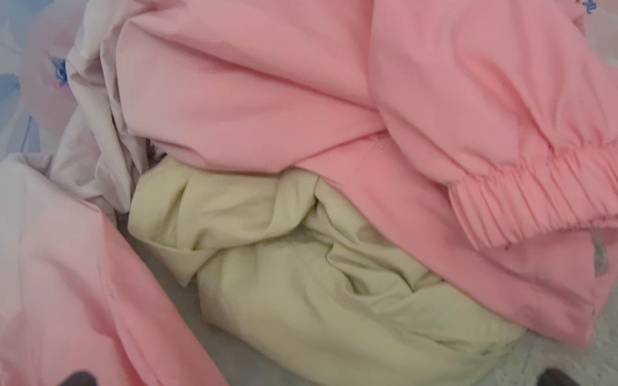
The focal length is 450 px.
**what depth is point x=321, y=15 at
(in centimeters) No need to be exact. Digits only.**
26

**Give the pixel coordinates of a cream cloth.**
x=346, y=303

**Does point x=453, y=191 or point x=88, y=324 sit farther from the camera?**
point x=88, y=324

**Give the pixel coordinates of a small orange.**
not in frame

